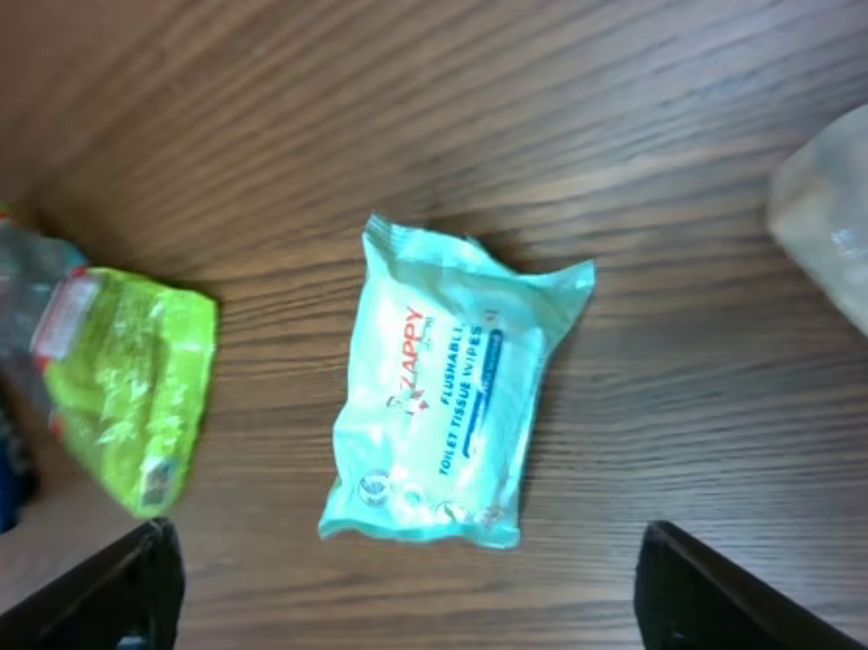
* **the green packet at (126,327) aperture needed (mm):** 79
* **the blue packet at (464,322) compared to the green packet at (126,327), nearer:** blue packet
